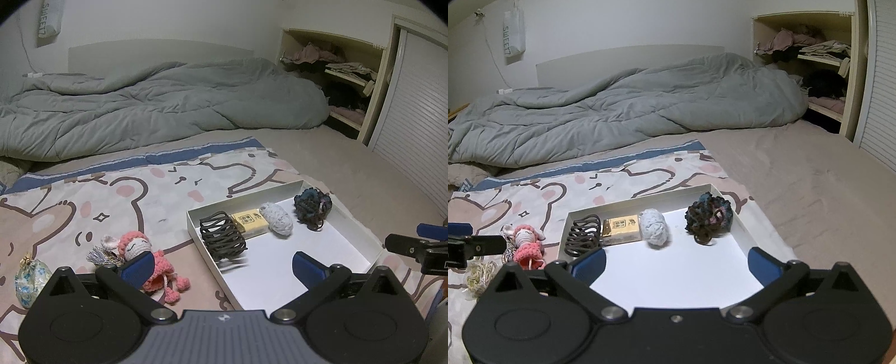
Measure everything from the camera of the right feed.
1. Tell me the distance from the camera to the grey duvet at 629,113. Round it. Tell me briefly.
The grey duvet at 629,113 sits 84 centimeters from the camera.
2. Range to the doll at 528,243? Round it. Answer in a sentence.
The camera sees the doll at 528,243 at a depth of 36 centimeters.
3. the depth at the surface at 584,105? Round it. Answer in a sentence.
The camera sees the surface at 584,105 at a depth of 97 centimeters.
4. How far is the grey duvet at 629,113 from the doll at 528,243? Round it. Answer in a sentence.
From the grey duvet at 629,113 to the doll at 528,243 it is 63 centimeters.
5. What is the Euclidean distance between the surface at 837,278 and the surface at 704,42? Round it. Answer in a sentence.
The surface at 837,278 and the surface at 704,42 are 148 centimeters apart.
